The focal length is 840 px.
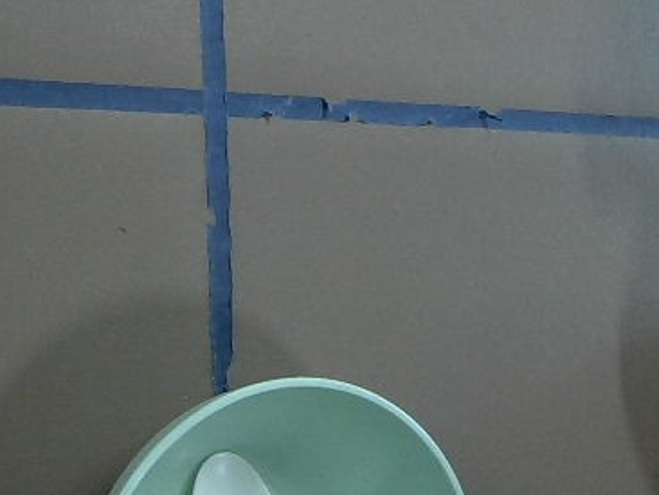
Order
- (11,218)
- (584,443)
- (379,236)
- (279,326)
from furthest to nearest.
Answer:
(584,443) → (379,236) → (279,326) → (11,218)

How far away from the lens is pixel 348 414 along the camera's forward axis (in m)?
0.288

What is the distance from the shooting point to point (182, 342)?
30.8cm

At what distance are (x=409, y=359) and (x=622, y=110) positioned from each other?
17.0cm

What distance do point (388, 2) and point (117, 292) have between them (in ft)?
0.557

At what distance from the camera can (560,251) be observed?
1.297 ft

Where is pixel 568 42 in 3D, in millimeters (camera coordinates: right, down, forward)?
(113, -98, 405)

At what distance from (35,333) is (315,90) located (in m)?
0.146

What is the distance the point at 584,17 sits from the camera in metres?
0.411

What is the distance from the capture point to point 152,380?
30.1cm

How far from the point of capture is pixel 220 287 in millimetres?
316

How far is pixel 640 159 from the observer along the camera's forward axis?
422 mm

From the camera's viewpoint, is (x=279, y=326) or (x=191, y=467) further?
(x=279, y=326)

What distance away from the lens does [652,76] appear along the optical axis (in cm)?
43.0

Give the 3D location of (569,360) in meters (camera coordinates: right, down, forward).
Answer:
(0.107, 0.050, 0.393)

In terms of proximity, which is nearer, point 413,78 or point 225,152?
point 225,152

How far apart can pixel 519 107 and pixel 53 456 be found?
24.9 centimetres

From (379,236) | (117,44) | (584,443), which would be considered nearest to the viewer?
(117,44)

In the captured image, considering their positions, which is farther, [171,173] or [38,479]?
[171,173]

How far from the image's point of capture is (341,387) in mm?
275

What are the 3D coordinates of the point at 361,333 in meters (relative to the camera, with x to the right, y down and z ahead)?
(0.012, 0.034, 0.343)

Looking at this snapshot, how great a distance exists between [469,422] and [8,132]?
0.220 m

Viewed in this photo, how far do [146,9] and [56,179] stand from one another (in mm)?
74
